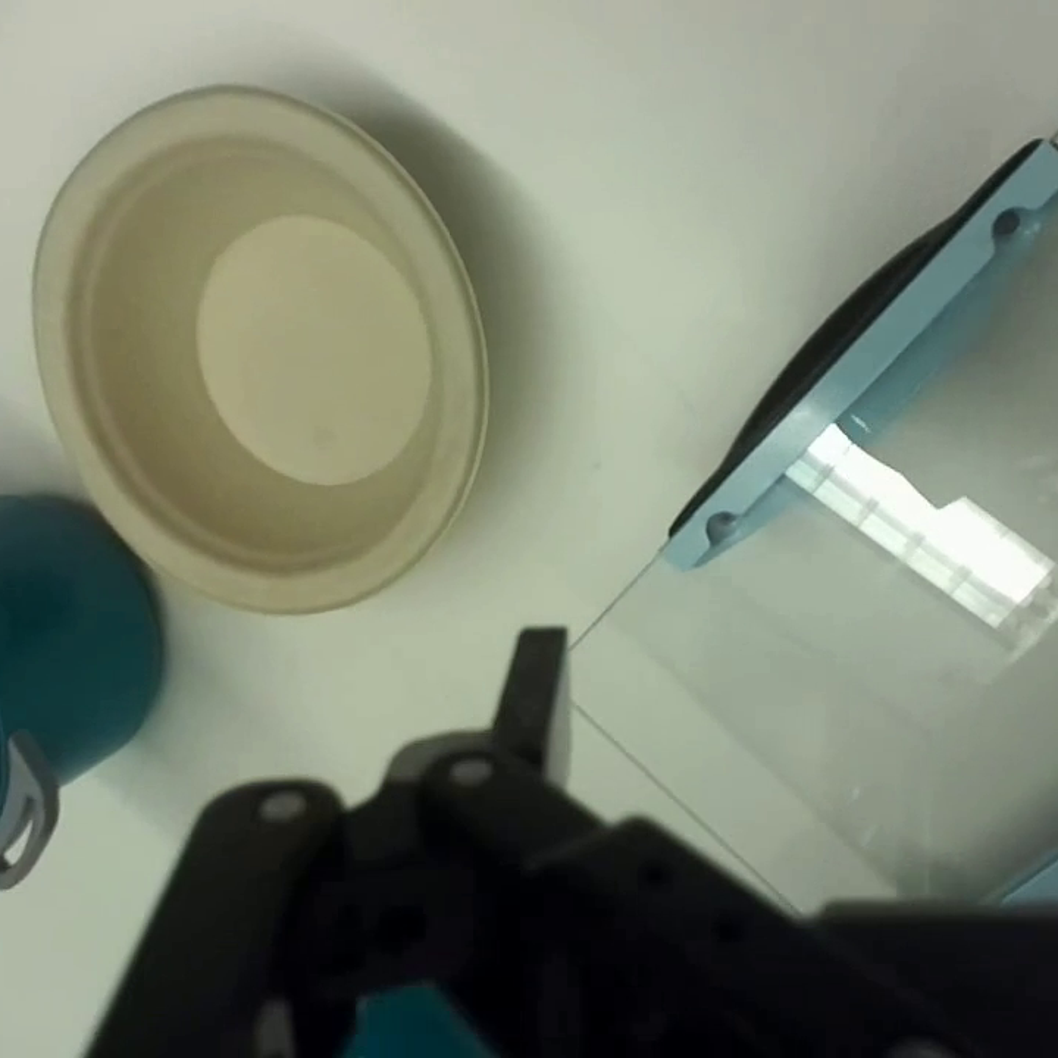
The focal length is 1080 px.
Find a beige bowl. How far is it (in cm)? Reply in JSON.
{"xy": [265, 353], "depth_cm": 36.6}
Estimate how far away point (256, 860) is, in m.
0.100
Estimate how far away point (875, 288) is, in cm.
28.1
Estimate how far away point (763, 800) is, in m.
0.354
